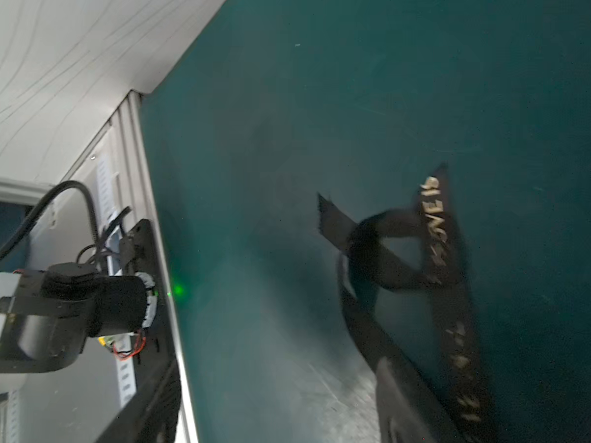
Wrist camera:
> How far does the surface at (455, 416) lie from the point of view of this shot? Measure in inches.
Approx. 9.0 in.
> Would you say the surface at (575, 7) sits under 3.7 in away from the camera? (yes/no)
No.
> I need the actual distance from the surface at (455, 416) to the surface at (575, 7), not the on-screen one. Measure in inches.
Approx. 10.2 in.
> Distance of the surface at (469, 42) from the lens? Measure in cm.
Approx. 24.8 cm.
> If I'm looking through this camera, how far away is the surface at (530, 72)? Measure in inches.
Approx. 8.9 in.
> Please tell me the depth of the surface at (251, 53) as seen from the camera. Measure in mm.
Approx. 375 mm.
